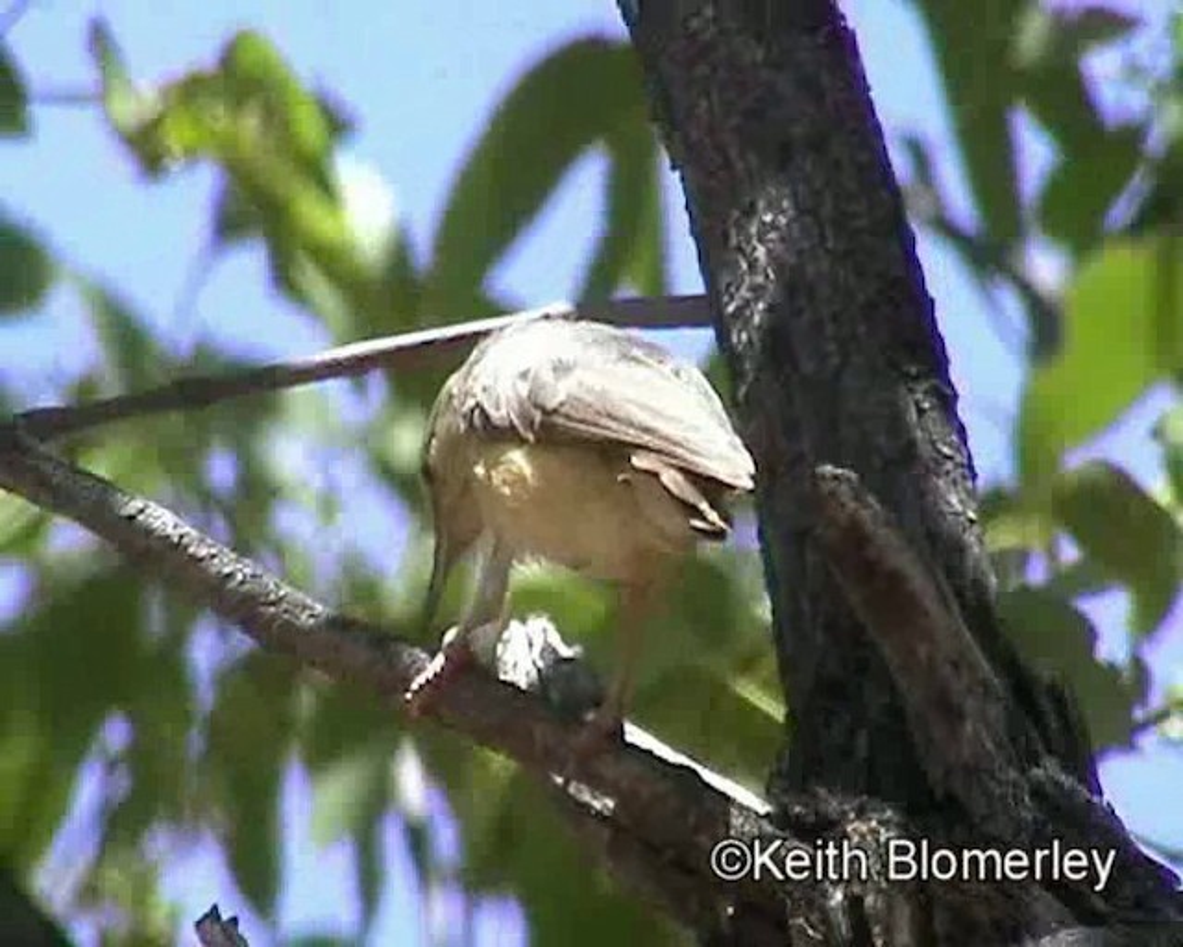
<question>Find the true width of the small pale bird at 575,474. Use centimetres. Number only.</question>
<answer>5.3</answer>
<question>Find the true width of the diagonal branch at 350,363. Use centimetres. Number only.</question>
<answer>0.5</answer>
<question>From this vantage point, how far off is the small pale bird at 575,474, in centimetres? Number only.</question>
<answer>74.0</answer>
